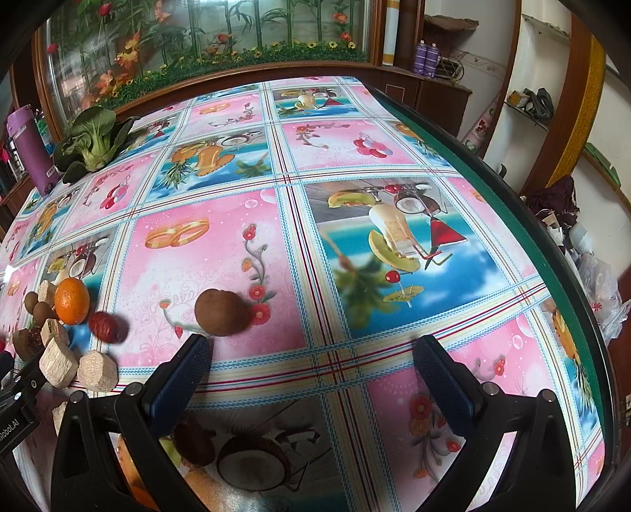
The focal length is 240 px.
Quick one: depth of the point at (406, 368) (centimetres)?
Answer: 11
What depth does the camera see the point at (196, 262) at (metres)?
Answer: 0.14
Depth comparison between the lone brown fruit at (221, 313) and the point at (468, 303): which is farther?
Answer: point at (468, 303)
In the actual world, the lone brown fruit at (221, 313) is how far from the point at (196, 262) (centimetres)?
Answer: 6
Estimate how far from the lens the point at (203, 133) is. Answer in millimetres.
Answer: 270
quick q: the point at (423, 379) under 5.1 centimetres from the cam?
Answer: no
